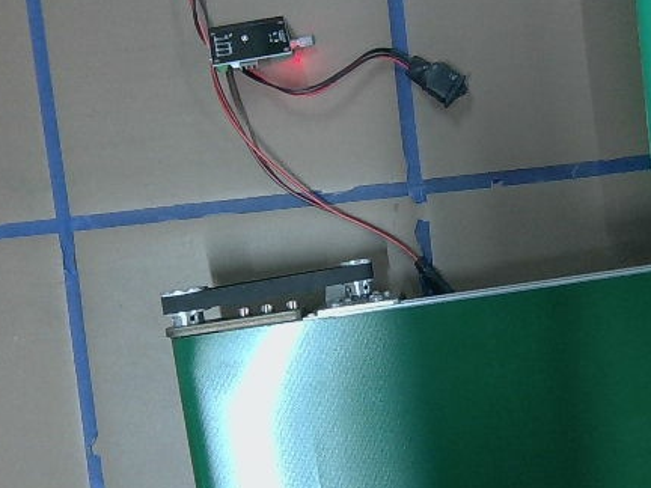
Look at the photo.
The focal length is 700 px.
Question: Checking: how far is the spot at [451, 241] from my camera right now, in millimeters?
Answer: About 460 millimeters.

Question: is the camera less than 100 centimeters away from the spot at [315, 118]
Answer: Yes

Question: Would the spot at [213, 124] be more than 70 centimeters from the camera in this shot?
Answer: No

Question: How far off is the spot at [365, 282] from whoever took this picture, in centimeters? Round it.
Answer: The depth is 43 centimeters.

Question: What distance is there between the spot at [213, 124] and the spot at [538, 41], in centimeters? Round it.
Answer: Estimated: 22 centimeters.

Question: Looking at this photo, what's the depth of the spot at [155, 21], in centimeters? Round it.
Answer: It's about 48 centimeters away.

